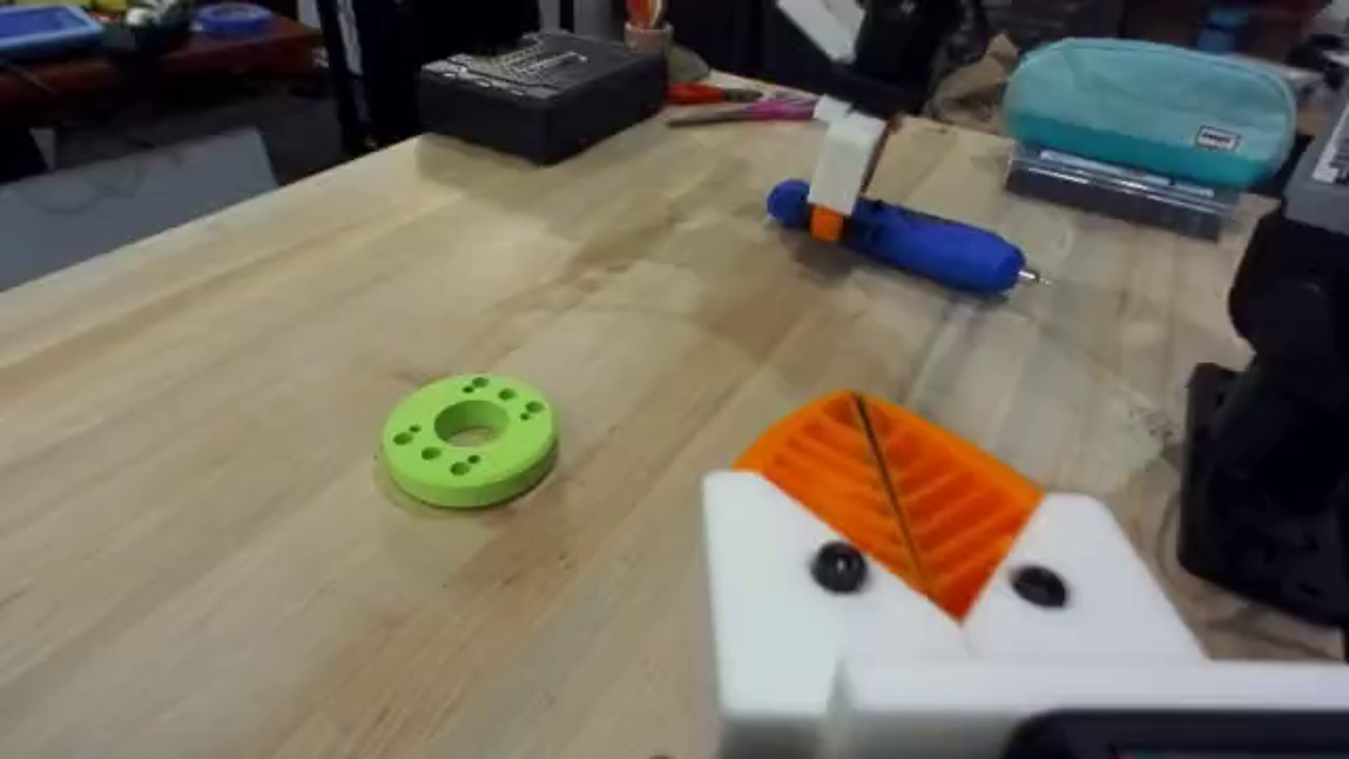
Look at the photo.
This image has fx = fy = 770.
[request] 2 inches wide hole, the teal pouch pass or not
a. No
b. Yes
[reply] a
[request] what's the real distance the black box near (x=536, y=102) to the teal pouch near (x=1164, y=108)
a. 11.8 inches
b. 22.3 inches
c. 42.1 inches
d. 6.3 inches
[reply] b
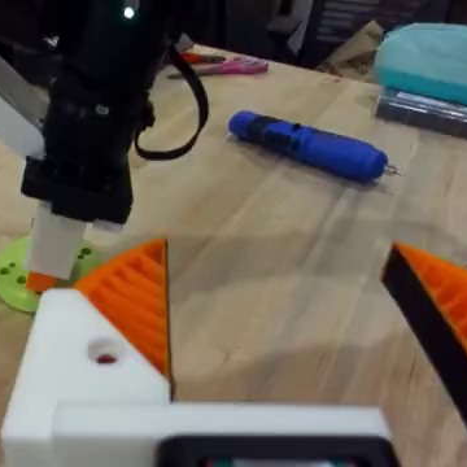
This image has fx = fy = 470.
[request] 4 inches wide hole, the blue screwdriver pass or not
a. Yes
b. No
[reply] a
